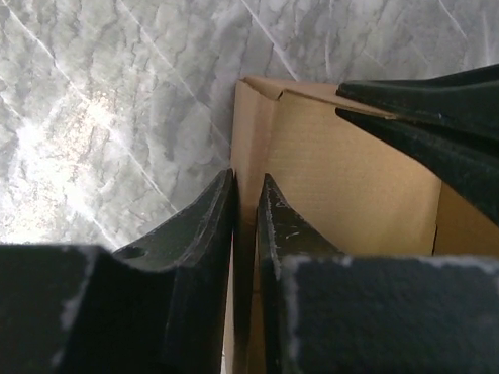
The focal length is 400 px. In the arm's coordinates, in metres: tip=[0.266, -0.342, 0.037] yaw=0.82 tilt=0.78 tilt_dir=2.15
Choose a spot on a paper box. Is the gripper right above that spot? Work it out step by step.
Paper box: pixel (344, 163)
Where the gripper would land: (236, 167)
Offset right in the image ≈ 0.049 m
Offset up in the image ≈ 0.000 m
Image right, in the arm's axes = (cos(yaw), sin(yaw)) = (cos(0.82), sin(0.82)) = (0.682, 0.731)
Image up, in the arm's axes = (-sin(yaw), cos(yaw)) = (-0.731, 0.682)
Move = offset right × image right + offset up × image up = 0.049 × (0.682, 0.731) + 0.000 × (-0.731, 0.682) = (0.033, 0.036) m
Goal = tip + move = (0.266, -0.342) + (0.033, 0.036) = (0.299, -0.306) m
Distance to move = √(0.033² + 0.036²) = 0.049 m
Lined up (within 0.02 m)? 0.049 ≥ 0.02, so no
